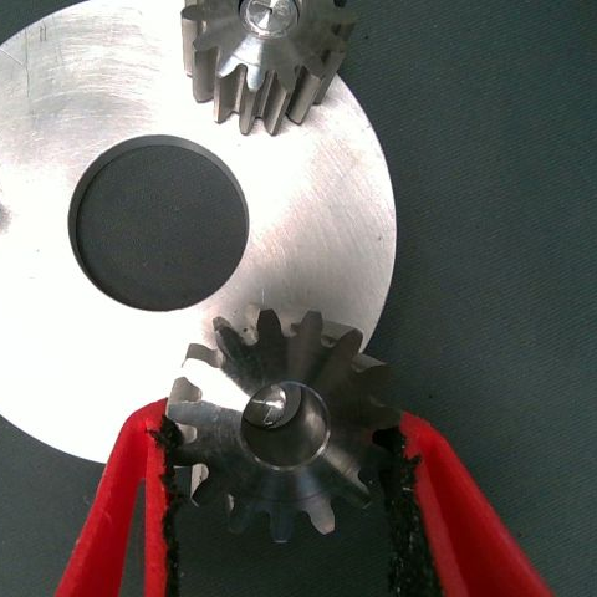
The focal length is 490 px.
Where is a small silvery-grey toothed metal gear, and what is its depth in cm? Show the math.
Pixel: (277, 416)
Endpoints: (236, 530), (321, 320)
Span in the image = √((321 − 236)² + (530 − 320)²) = 227 px
True span ≈ 4.1 cm
Distance from the camera = focal length × true span / span in the image = 490 × 4.1 / 227 = 8.9 cm
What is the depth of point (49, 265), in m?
0.131
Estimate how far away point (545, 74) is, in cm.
15.1
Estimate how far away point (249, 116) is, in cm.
12.4
